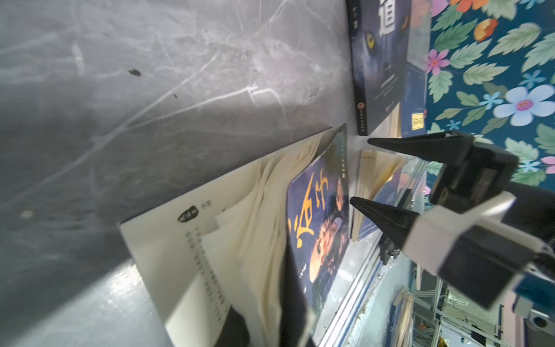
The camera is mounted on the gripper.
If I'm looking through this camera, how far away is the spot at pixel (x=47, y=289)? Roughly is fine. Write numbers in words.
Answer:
three inches
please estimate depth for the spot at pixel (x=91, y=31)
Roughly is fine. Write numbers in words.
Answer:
three inches
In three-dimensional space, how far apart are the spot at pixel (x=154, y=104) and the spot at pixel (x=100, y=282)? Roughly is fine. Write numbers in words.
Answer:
three inches
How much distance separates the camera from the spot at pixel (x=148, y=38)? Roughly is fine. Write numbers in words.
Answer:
four inches
